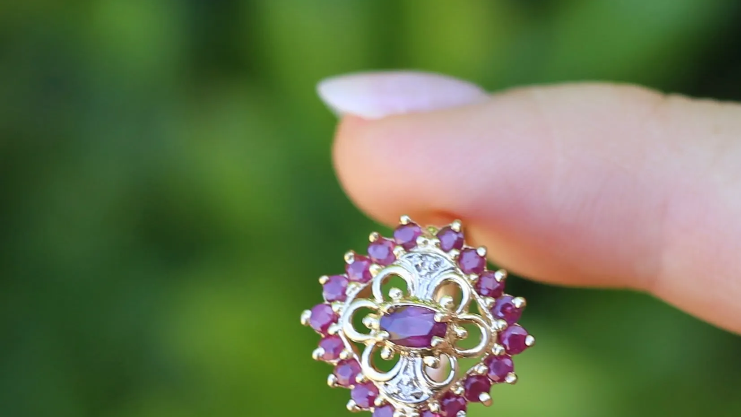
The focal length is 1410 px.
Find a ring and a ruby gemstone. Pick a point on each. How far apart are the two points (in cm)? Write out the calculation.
Ring: at (418, 329), depth: about 10.4 cm
Ruby gemstone: at (412, 326), depth: about 10.4 cm
Offset in the image plane: about 0.1 cm
Depth offset = 10.4 - 10.4 = 0.0 cm
Straight-line distance = sqrt(offset in the image plane^2 + depth offset^2) = sqrt(0.1^2 + 0.0^2) = 0.1 cm
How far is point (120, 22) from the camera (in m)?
0.155
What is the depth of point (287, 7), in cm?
14.7
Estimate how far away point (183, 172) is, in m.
0.155
